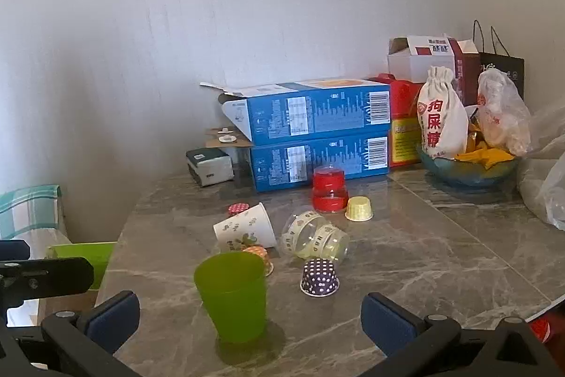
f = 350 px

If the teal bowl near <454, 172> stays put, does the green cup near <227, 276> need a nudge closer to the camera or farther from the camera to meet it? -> farther
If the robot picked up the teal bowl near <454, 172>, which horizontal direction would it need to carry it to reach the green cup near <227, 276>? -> left
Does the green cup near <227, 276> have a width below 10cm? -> Yes
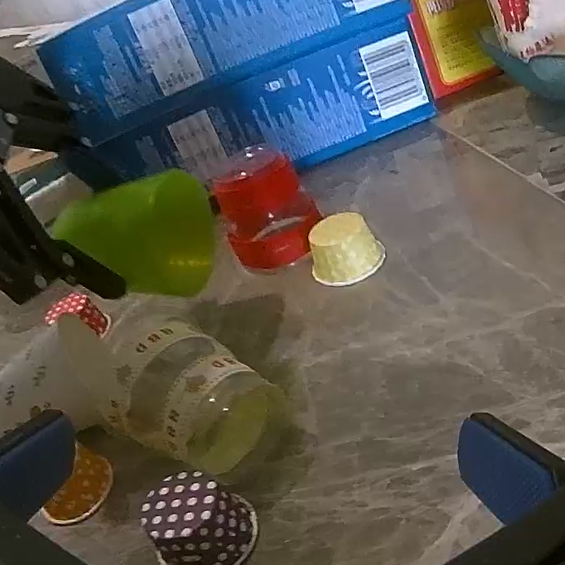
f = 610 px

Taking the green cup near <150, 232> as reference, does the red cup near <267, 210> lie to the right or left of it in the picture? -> right
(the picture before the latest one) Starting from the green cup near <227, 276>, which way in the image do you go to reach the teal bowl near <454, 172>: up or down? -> up
